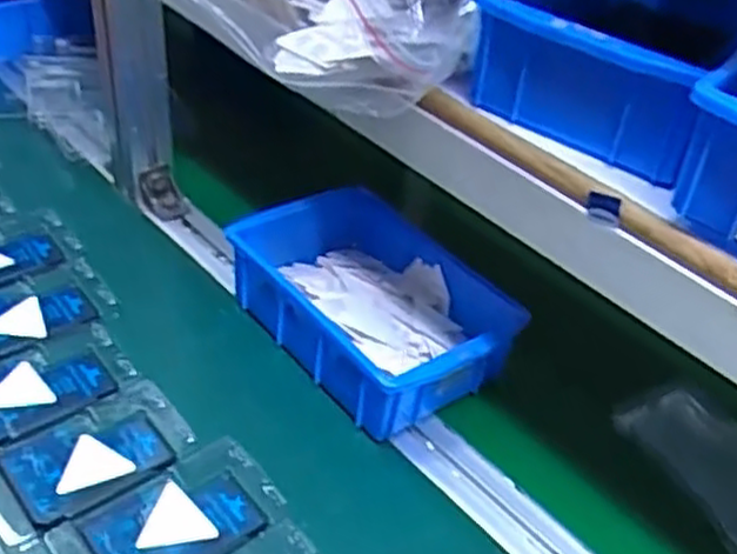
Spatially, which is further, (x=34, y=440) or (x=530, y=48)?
(x=34, y=440)

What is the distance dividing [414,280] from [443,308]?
0.103 ft

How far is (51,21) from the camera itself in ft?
2.938

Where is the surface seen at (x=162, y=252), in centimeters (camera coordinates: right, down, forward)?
(-17.7, -2.1, 73.8)

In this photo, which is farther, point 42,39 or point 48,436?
point 42,39

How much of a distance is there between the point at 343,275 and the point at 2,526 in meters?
0.290

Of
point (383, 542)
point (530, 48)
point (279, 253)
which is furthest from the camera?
point (279, 253)

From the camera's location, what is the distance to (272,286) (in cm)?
62.1

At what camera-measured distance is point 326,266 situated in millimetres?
671

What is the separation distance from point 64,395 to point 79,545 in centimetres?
11.4

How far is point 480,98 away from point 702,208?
13.4 centimetres

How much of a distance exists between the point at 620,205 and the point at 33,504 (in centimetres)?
38.3

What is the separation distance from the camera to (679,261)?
397 mm

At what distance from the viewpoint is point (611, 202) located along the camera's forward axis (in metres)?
0.412

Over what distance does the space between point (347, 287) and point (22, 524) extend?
0.271m

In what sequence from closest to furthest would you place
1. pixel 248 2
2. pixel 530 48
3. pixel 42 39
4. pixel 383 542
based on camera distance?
pixel 530 48 → pixel 383 542 → pixel 248 2 → pixel 42 39

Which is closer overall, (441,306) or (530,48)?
(530,48)

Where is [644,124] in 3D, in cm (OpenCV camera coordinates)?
(12.8, -7.1, 39.7)

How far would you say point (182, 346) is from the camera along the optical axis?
2.140 ft

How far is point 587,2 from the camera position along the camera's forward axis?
0.512 metres

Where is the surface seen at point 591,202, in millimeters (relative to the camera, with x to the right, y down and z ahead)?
(110, -36, 420)

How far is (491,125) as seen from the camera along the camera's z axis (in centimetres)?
45.0

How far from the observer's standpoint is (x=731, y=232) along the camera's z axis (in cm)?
36.7
